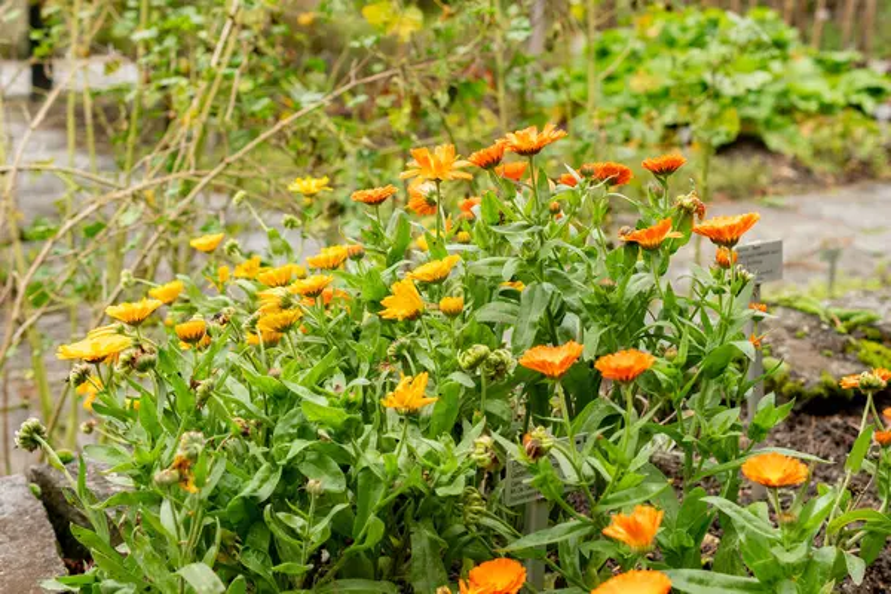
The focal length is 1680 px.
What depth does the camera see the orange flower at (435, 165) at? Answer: Roughly 1.6 m.
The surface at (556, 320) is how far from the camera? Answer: I'd say 1.6 m.
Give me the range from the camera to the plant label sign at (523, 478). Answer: 1.4 m, roughly.
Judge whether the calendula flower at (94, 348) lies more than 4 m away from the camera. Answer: No.
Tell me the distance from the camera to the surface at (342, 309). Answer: Roughly 1.6 m from the viewpoint.
